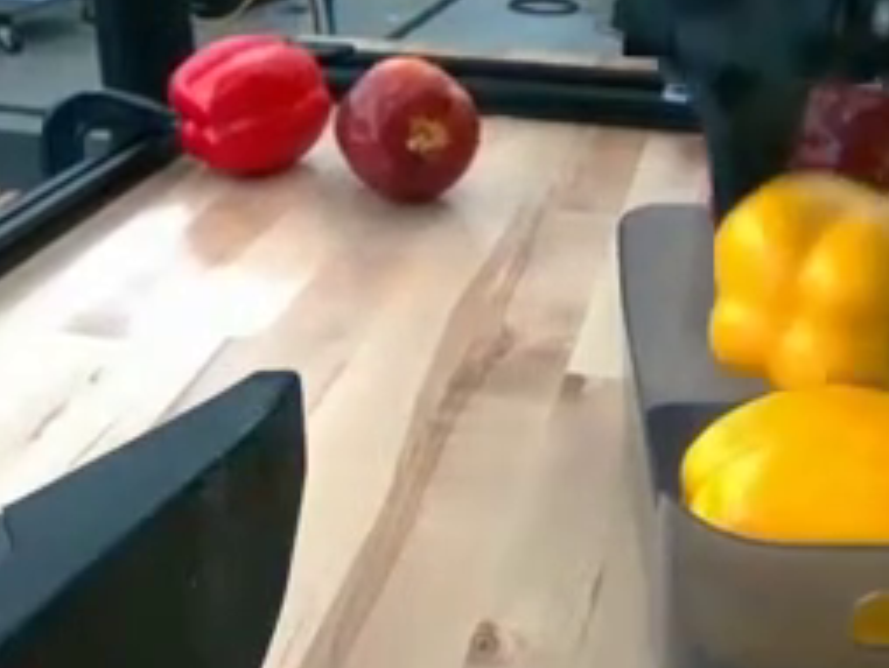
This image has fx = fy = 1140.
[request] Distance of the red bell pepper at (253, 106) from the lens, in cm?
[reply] 64 cm
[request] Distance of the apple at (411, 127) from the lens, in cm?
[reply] 60 cm
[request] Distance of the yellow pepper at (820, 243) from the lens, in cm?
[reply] 35 cm
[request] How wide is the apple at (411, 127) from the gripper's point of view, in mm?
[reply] 73 mm
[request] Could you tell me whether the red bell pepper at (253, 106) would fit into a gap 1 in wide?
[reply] no
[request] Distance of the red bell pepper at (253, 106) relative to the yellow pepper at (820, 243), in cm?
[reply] 39 cm
